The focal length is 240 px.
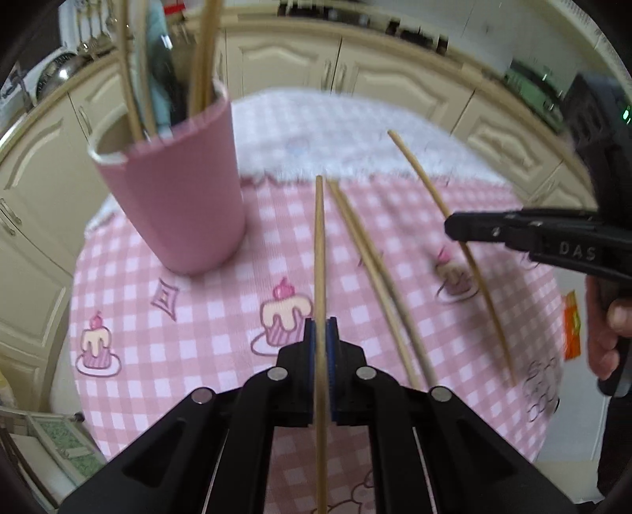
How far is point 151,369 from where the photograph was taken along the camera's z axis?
0.410ft

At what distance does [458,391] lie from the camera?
14.6 centimetres

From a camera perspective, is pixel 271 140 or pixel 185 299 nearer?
pixel 185 299

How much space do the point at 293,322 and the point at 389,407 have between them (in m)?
0.10

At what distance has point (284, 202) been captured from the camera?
0.20 metres

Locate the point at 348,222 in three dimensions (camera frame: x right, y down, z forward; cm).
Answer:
(2.4, -3.5, 19.7)

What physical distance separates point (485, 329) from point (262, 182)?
0.789ft

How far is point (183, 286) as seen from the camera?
156 mm

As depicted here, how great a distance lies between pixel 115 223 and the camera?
0.550 ft

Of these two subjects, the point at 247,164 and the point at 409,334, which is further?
the point at 247,164

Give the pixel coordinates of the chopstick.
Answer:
(320,253)

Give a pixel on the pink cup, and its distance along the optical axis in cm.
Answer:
(174, 190), 9.3 cm

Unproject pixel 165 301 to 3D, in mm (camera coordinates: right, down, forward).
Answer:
(-110, 26, 148)

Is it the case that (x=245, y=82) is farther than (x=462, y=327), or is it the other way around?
(x=245, y=82)

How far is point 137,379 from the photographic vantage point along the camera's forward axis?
11.9cm

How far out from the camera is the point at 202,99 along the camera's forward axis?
0.10m

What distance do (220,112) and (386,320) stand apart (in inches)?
6.38

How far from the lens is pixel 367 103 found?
12.20 inches

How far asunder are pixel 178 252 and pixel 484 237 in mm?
190

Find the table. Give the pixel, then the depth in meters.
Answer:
(340, 119), 0.273 meters
